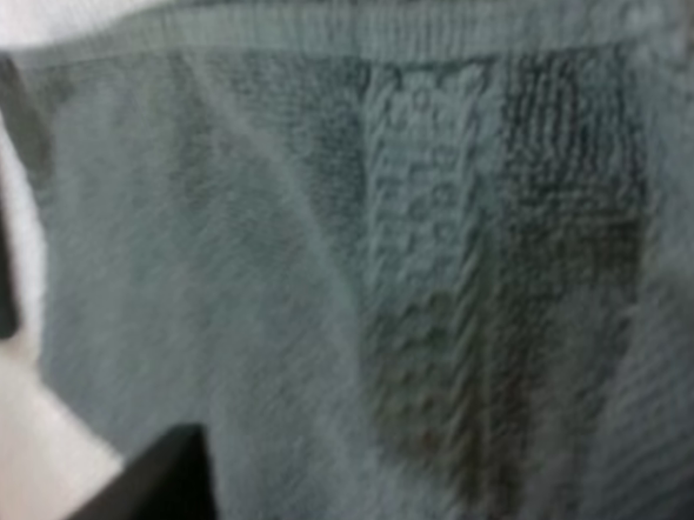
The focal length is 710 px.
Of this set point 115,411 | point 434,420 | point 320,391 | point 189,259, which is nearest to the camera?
point 434,420

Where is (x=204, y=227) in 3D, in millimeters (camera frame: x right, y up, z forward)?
(-36, 8, 180)

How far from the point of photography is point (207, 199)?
6.94 inches

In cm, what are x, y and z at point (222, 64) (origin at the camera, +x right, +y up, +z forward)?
(-2.6, 4.1, 15.1)

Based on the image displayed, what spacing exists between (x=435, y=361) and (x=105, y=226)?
0.136 meters

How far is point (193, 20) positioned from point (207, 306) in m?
0.069

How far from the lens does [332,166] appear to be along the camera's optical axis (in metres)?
0.138

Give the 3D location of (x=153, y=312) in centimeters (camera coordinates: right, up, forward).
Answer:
(-5.5, -1.5, 20.7)

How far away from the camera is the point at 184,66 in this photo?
16.6 centimetres

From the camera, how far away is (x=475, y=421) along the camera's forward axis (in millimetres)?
119

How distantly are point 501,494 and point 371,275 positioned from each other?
0.148ft

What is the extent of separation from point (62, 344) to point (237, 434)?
0.109m

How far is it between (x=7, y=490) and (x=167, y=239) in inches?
15.52

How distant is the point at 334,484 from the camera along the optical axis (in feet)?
0.497

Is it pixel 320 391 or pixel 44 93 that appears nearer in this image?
pixel 320 391

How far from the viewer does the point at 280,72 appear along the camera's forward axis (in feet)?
0.455

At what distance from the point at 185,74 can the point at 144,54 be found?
0.022 meters

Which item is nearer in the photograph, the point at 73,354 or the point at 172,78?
the point at 172,78

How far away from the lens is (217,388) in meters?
0.185

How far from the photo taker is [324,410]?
14.9cm

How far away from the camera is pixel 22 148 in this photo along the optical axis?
0.263m

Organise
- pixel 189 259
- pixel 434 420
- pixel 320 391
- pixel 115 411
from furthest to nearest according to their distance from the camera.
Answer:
1. pixel 115 411
2. pixel 189 259
3. pixel 320 391
4. pixel 434 420

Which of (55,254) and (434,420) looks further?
(55,254)
